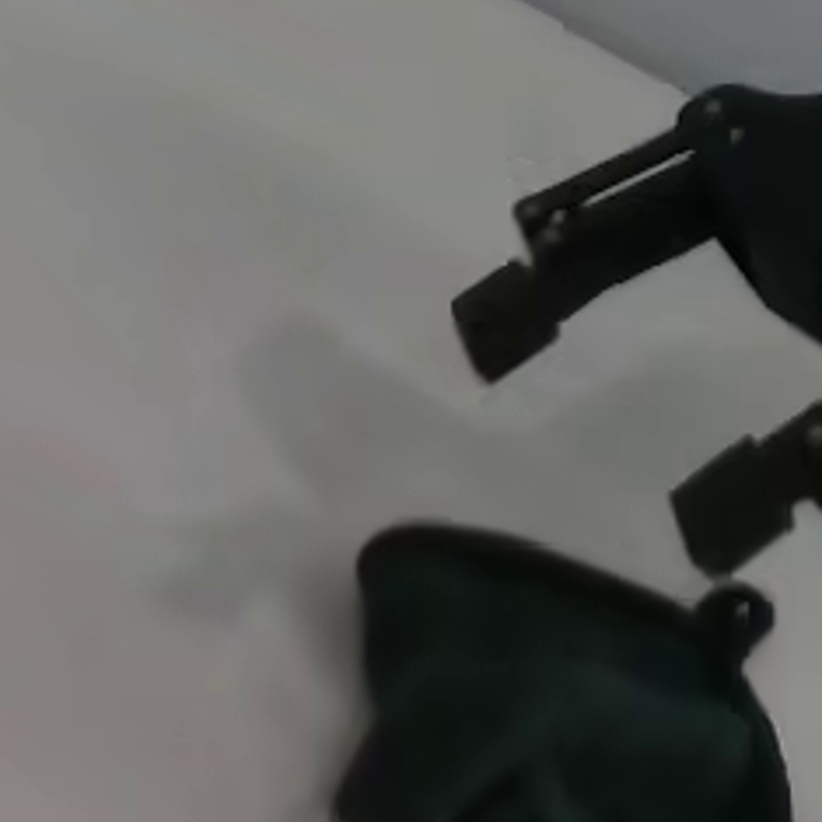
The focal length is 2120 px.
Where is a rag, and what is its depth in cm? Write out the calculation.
Position in the image: (568, 788)
Edge pixels: (368, 707), (789, 797)
Size in the image = sqrt((789 - 368)**2 + (797 - 707)**2) = 431 px
Actual size ~ 9.4 cm
Distance from the camera = focal length * actual size / size in the image = 2120 * 9.4 / 431 = 46.2 cm
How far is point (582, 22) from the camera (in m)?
0.878
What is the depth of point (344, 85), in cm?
74.6
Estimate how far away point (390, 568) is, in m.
0.485
